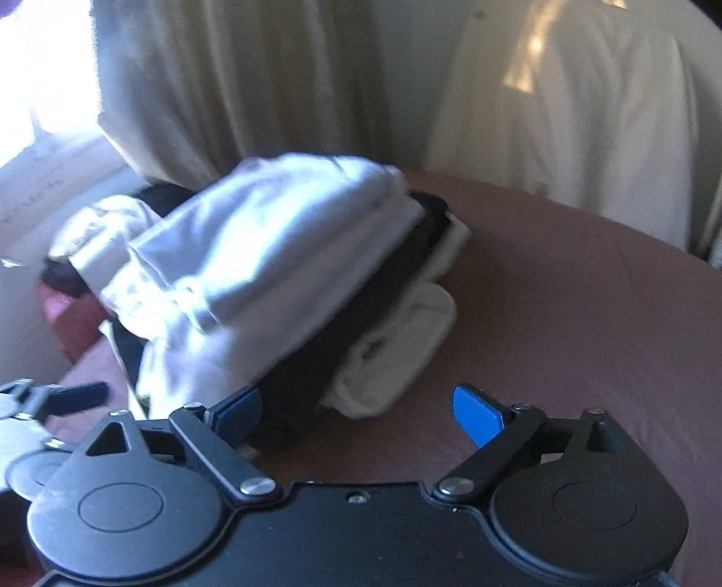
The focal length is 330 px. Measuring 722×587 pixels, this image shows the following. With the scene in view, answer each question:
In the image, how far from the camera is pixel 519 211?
2.050 ft

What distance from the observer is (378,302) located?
0.396m

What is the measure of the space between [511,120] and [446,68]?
246mm

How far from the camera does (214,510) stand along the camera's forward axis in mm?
47

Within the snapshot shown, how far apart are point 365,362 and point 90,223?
663 mm

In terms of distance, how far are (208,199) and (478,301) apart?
0.383m

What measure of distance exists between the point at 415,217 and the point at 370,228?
0.087 m

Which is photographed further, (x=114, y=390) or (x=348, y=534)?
(x=114, y=390)

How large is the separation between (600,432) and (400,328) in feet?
1.118

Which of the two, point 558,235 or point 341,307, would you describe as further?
point 558,235

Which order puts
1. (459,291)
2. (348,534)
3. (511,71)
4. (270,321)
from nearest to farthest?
(348,534)
(270,321)
(459,291)
(511,71)

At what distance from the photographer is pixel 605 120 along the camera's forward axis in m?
0.552

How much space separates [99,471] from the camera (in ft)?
0.162

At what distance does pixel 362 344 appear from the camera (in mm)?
390

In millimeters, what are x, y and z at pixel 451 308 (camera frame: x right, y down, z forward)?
(129, -7, 430)

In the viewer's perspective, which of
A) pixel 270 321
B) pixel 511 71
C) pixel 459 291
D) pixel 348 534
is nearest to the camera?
pixel 348 534

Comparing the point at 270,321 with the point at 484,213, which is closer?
the point at 270,321

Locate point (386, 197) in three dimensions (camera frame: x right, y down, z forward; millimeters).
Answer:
(38, -138, 377)

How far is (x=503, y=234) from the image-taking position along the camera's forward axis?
564mm

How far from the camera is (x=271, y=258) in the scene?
29.2 cm

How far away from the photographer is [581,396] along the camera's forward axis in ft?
1.046

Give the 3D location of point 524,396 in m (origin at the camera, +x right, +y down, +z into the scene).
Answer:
(0.192, 0.094, 0.334)

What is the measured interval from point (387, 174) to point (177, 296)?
0.890ft
